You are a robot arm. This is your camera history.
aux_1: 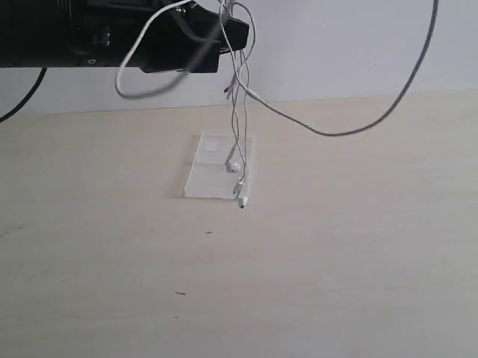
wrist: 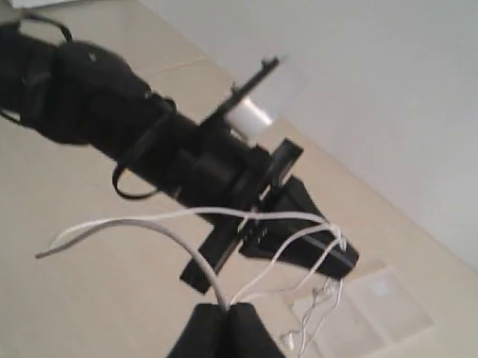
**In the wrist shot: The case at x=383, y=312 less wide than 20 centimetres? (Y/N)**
Y.

